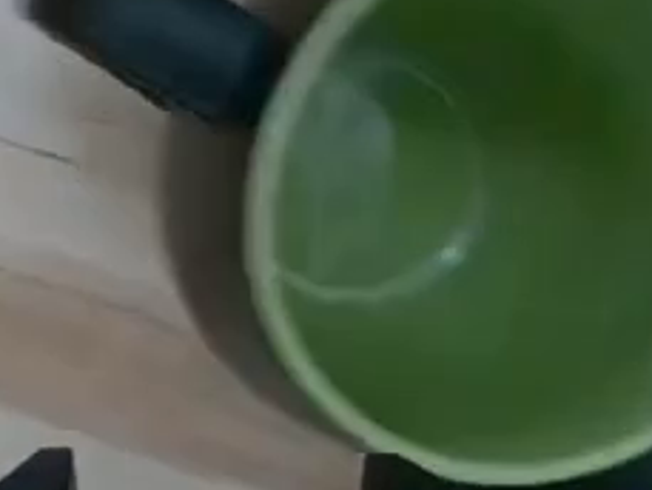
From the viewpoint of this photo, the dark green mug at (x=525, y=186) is 0.25 m away.
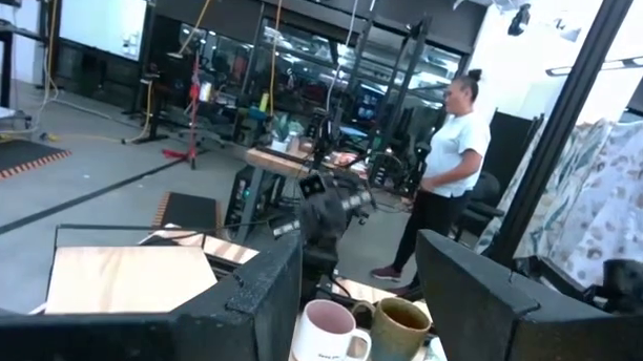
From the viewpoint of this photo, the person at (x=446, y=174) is 2.26 m away.
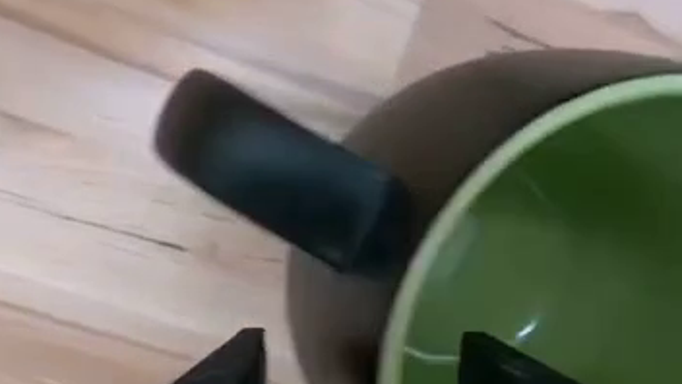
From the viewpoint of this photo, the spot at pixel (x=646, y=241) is 0.16 m away.
